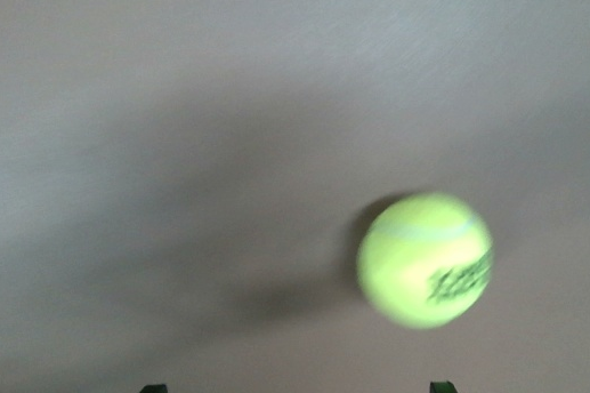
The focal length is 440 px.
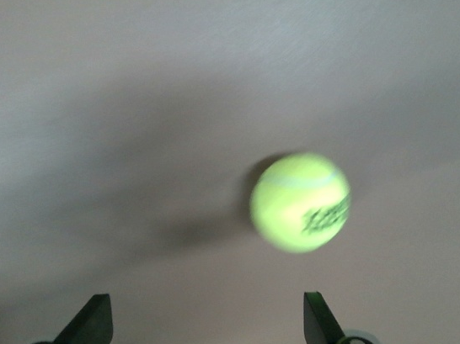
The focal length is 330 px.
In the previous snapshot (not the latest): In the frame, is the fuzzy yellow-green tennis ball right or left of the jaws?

Right.

